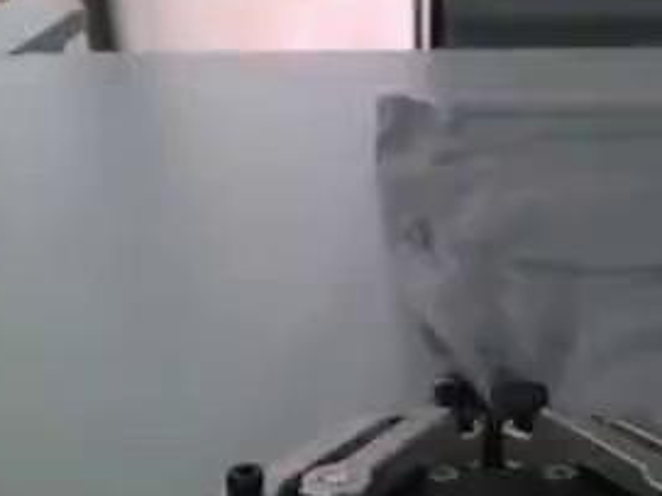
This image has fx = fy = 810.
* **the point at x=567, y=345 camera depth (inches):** 10.5
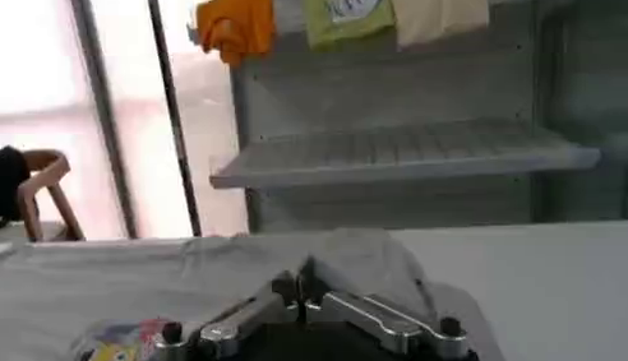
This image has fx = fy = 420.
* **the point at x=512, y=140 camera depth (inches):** 43.3
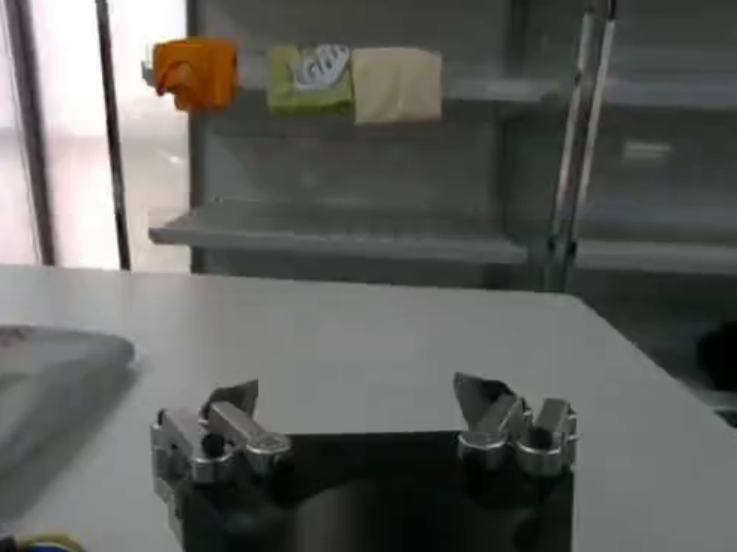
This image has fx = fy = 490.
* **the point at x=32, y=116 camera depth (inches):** 66.6
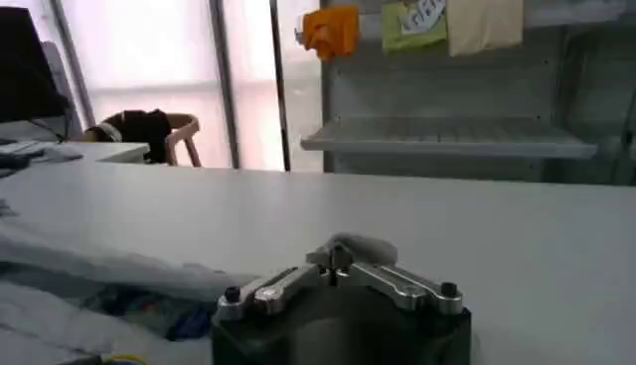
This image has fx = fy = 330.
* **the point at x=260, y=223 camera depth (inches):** 17.1
